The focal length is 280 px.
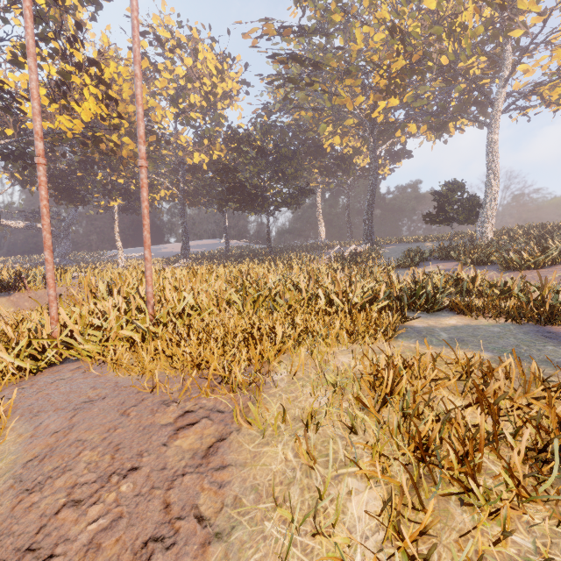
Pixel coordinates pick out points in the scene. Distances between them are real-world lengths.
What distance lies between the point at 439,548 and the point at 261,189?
134ft

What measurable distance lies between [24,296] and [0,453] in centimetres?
1604

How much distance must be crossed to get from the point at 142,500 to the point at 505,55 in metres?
36.5

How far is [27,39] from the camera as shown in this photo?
5.81 metres

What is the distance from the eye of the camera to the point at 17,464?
308 centimetres

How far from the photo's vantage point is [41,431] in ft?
11.7

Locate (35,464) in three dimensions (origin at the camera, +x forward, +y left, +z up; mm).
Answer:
(2988, 2610, -1956)

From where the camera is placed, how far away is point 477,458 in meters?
2.20

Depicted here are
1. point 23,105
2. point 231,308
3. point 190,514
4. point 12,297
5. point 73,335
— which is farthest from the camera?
point 23,105

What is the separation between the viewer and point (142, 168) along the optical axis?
631 cm

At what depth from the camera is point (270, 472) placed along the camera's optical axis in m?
2.57

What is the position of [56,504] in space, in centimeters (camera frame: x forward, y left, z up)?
(248, 198, -198)

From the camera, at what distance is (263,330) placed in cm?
547

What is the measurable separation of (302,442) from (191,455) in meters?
1.17

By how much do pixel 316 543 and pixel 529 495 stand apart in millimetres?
1544

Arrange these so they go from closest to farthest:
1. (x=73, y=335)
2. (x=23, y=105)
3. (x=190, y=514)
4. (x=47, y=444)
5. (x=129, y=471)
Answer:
(x=190, y=514) → (x=129, y=471) → (x=47, y=444) → (x=73, y=335) → (x=23, y=105)

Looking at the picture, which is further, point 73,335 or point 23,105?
point 23,105

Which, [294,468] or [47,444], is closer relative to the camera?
[294,468]

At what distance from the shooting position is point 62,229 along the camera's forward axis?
53.6 meters

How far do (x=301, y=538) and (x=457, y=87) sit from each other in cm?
3355

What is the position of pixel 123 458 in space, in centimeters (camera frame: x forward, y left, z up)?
(293, 164, -186)

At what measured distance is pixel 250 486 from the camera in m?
2.47

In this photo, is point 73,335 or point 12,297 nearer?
point 73,335
